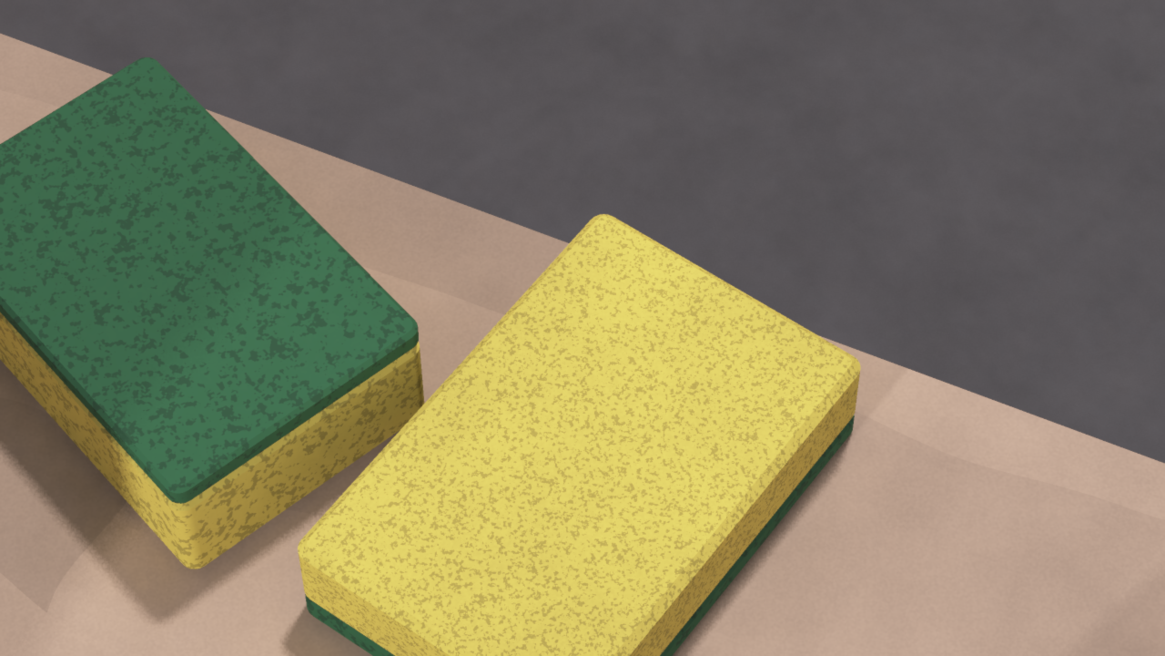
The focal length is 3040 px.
- Determine the distance from the surface at (582,358) to the sponge near (585,466).
A. 1.9 inches
B. 1.1 inches
- B
- Determine the distance from the surface at (926,249) to the surface at (772,300).
A. 3.7 inches
B. 1.8 inches
- A
- Determine the distance from the surface at (214,418) to the surface at (556,161).
A. 25.7 inches
B. 44.2 inches
- B
- Determine the distance from the surface at (567,630) to the surface at (905,231).
A. 21.0 inches
B. 44.4 inches
- B
- Which has the larger distance to the camera, the surface at (214,418) or the surface at (556,161)?
A. the surface at (556,161)
B. the surface at (214,418)
- A
